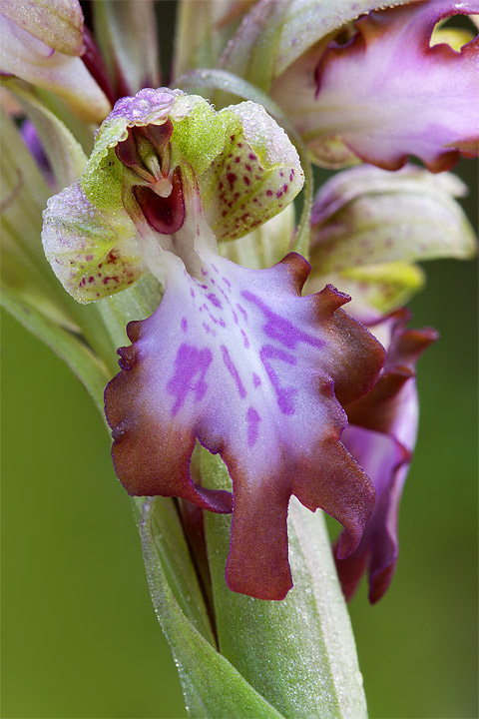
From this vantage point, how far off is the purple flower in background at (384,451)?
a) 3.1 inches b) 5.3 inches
b
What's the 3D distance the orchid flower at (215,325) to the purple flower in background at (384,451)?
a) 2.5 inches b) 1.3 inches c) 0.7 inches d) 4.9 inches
b
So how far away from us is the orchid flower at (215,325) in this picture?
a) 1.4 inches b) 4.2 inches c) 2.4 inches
b
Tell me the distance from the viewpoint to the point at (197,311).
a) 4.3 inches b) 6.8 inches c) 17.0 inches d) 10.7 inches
a
